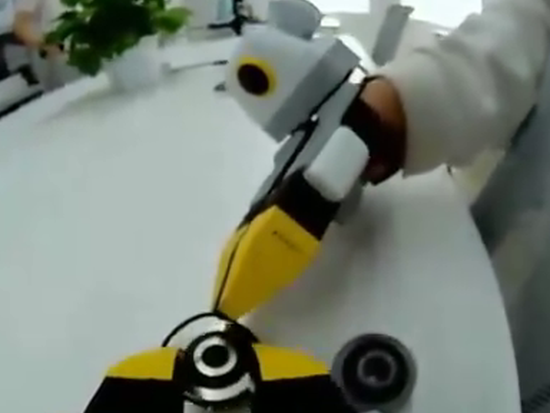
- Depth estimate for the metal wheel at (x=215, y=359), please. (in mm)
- About 115 mm
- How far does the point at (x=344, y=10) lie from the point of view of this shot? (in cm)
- About 425.8 cm
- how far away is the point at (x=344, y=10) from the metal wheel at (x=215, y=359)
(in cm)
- About 544.0 cm
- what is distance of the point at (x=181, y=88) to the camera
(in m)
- About 0.605 m
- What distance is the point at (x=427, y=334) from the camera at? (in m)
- About 0.148 m
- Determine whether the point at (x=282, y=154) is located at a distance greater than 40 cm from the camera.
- No
